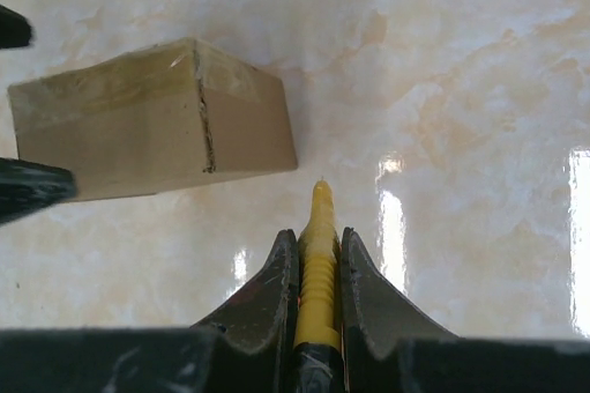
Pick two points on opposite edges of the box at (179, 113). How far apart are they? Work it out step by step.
Actual size ≈ 14.6 cm
Edges: (16, 142), (284, 96)
Apparent size = √((284 - 16)² + (142 - 96)²) = 272 px
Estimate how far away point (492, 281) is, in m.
0.27
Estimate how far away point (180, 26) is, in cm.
31.5
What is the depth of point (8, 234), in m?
0.36
